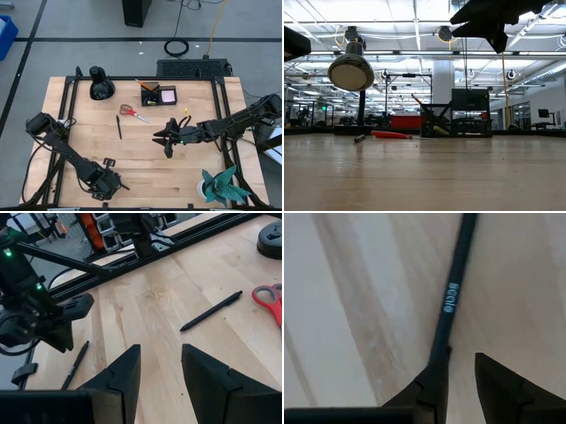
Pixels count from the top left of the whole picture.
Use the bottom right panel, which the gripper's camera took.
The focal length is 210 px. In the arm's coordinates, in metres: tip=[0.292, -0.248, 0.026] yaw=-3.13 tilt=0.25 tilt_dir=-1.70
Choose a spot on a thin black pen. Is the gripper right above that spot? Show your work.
Thin black pen: at (454, 289)
Where the gripper would land: (454, 347)
Gap right in the image ≈ -0.001 m
Gap up in the image ≈ 0.038 m
Image right, in the arm's axes = (cos(yaw), sin(yaw)) = (cos(-3.13), sin(-3.13)) = (-1.000, -0.012)
Image up, in the arm's axes = (-sin(yaw), cos(yaw)) = (0.012, -1.000)
Move = gap right · image right + gap up · image up = -0.001 · (-1.000, -0.012) + 0.038 · (0.012, -1.000) = (0.001, -0.038) m
Goal = tip + move = (0.292, -0.248) + (0.001, -0.038) = (0.293, -0.286) m
Distance to move = √(0.001² + (-0.038)²) = 0.038 m
Lined up (within 0.02 m)? 0.038 ≥ 0.02, so no
